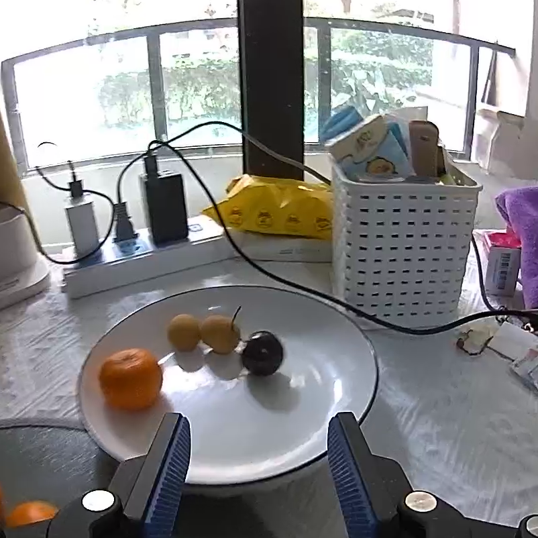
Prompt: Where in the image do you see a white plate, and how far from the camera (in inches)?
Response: <317, 413>, 9.1 in

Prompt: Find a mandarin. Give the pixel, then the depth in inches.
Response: <129, 377>, 8.9 in

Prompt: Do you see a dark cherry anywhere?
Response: Yep

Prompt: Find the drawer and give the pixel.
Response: Not visible

